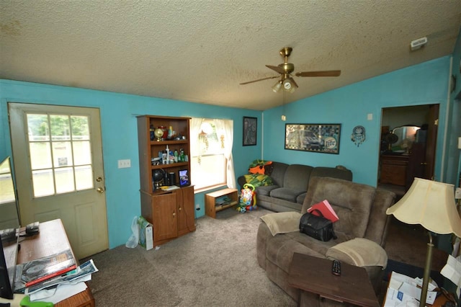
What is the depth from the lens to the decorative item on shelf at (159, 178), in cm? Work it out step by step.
Edge pixels: (158, 168), (158, 189)
Actual size parallel to the image plane: about 32.6 cm
Size in the image = 189 - 168 = 21 px
Focal length: about 200 px
Distance from the camera = focal length * actual size / size in the image = 200 * 32.6 / 21 = 310.5 cm
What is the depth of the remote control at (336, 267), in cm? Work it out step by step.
Edge pixels: (336, 260), (336, 276)
Actual size parallel to the image plane: about 12.3 cm
Size in the image = 276 - 260 = 16 px
Distance from the camera = focal length * actual size / size in the image = 200 * 12.3 / 16 = 153.8 cm
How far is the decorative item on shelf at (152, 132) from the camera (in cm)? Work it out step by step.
Edge pixels: (152, 124), (152, 140)
Actual size parallel to the image plane: about 24.9 cm
Size in the image = 140 - 124 = 16 px
Distance from the camera = focal length * actual size / size in the image = 200 * 24.9 / 16 = 311.2 cm
